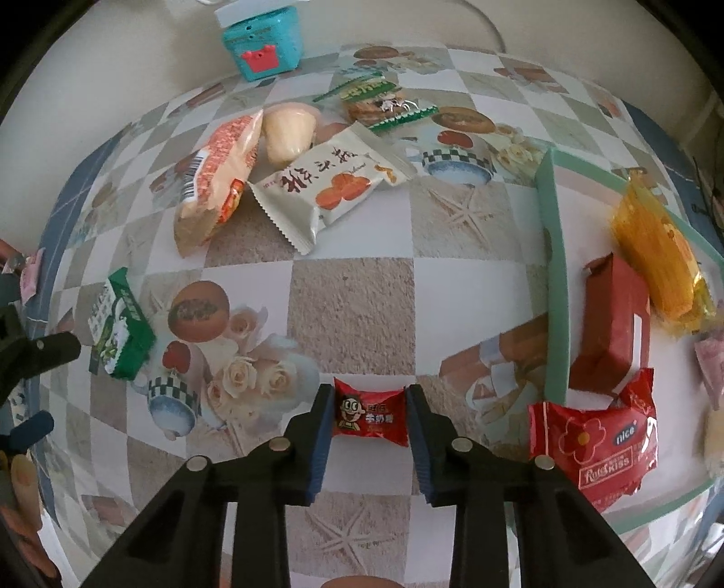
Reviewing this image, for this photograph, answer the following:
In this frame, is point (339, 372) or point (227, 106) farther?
point (227, 106)

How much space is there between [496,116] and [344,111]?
0.131m

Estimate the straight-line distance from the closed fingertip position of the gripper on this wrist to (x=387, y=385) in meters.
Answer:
0.010

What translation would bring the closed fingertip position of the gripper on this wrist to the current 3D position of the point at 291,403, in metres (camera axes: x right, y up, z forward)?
(-0.039, -0.006, 0.003)

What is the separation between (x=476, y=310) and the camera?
136mm

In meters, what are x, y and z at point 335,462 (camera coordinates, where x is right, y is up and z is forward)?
(-0.015, -0.071, 0.124)

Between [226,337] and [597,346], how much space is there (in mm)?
199

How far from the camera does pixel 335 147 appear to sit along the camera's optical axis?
15.1 cm

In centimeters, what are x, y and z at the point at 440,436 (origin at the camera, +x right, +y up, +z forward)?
(2.4, -3.8, 8.1)

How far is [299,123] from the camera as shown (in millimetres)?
146

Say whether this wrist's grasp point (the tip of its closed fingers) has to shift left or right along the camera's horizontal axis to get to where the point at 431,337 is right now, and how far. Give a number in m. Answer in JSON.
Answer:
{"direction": "right", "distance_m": 0.031}

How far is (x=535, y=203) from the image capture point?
0.150 meters

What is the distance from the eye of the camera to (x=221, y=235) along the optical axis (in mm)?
163

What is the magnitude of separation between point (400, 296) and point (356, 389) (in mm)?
51

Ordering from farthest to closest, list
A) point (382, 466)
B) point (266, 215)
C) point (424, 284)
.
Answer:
point (266, 215)
point (424, 284)
point (382, 466)

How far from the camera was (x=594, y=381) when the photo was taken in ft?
0.352

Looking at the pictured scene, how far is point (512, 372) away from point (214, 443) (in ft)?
0.548

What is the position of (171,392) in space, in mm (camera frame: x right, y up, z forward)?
(-123, -46, 139)

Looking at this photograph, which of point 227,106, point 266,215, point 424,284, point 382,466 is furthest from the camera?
point 227,106

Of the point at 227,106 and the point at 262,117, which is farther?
the point at 227,106

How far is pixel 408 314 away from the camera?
0.455 ft

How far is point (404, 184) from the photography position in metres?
0.159

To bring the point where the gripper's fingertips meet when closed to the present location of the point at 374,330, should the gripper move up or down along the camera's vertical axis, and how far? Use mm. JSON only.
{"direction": "up", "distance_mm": 31}

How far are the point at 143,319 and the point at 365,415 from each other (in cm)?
16.5

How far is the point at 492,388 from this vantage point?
0.413 feet

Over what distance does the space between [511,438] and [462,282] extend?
0.086m
